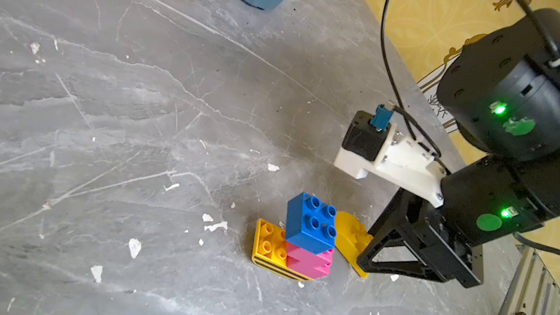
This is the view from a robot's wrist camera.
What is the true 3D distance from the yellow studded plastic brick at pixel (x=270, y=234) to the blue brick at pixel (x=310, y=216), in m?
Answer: 0.059 m.
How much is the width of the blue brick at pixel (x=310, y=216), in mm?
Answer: 35 mm.
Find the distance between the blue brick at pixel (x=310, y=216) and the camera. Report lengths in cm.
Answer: 23.5 cm.
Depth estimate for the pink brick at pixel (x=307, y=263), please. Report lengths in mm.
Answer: 268 mm.
